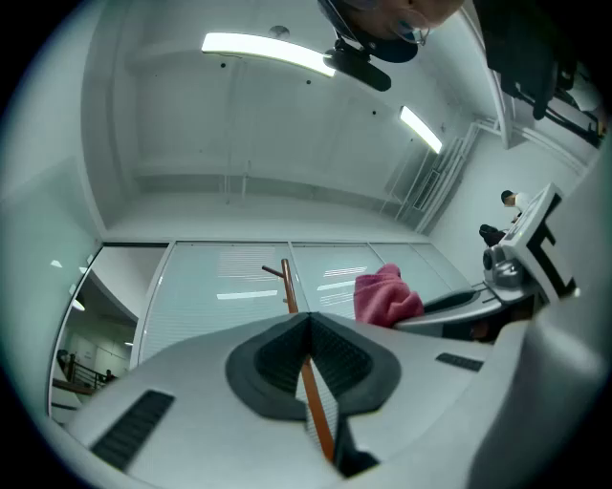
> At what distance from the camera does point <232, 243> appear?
96.9 cm.
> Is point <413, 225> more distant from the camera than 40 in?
Yes.
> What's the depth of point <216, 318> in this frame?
61.0 cm.
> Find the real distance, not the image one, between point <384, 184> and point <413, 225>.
115.1 cm.
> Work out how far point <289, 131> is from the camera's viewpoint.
105.8 cm.
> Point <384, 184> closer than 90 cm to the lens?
No.
